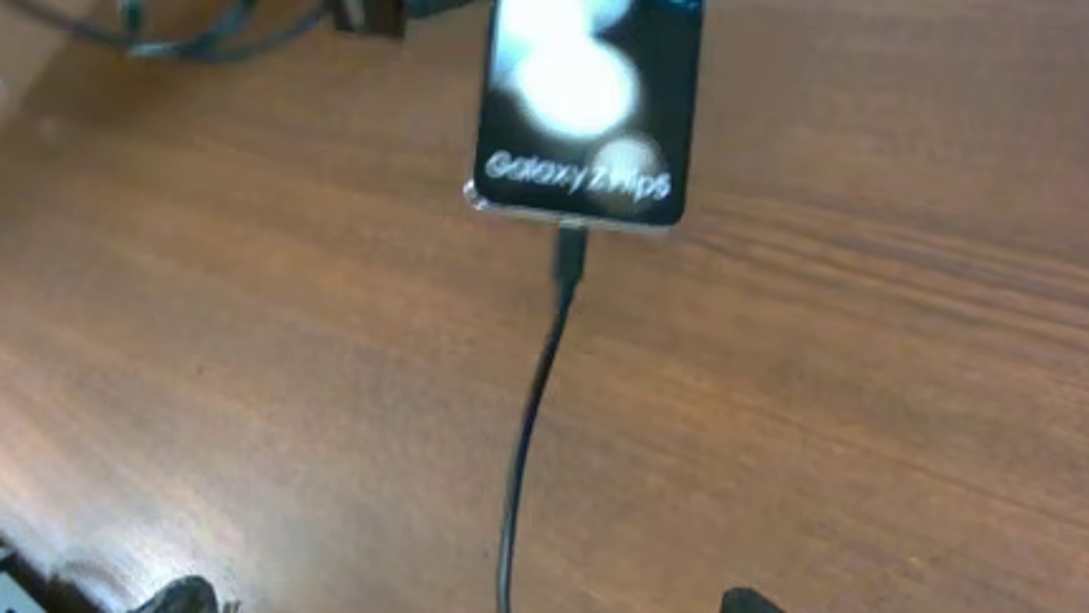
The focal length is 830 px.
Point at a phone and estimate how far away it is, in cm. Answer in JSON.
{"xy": [583, 158], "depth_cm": 27.1}
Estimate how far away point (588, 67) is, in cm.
27.4
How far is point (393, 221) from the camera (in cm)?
52.2
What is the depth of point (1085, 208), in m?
0.34
